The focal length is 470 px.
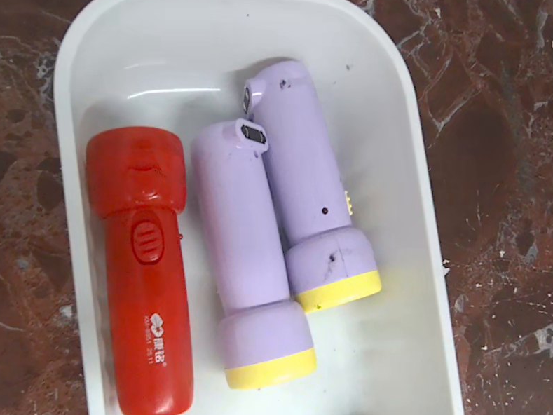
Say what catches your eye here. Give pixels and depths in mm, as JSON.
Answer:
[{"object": "red flashlight", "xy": [142, 276], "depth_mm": 199}]

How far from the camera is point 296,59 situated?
0.264m

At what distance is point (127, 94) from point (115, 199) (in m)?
0.069

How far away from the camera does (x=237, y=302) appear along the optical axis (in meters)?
0.220

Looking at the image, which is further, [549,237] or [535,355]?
[549,237]

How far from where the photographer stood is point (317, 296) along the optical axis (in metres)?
0.231

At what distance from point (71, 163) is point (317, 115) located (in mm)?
130

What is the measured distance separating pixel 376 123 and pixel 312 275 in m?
0.083

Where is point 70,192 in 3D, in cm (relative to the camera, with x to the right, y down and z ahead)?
(-7.7, -0.5, 17.2)

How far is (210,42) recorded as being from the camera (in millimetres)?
241

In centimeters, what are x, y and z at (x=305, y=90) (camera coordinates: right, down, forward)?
(1.3, -5.4, 25.6)

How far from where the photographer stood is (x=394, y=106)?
9.79 inches

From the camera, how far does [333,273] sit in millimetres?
229

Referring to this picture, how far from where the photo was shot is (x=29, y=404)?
0.204 m

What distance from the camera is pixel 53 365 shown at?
0.212 metres

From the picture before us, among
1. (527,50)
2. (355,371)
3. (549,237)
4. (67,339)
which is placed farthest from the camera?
(527,50)

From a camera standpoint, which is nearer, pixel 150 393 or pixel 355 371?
pixel 150 393

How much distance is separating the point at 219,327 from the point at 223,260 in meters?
0.031
